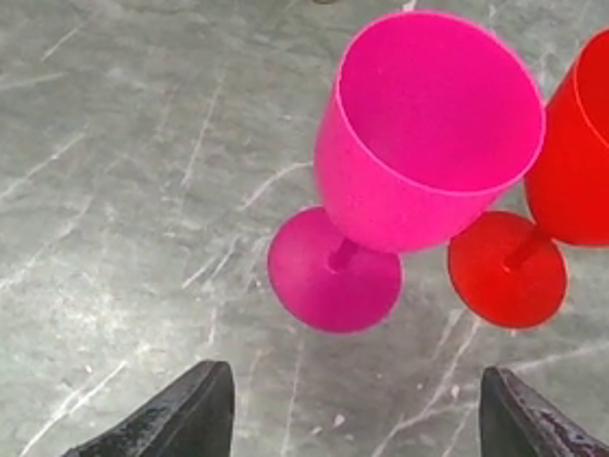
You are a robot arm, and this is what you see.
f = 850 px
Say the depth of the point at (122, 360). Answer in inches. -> 17 in
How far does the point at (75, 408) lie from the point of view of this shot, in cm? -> 41 cm
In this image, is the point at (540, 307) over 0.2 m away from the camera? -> Yes
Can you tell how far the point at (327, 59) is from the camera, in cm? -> 53 cm
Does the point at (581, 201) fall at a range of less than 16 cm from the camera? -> No
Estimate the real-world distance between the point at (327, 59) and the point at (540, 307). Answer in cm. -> 20 cm
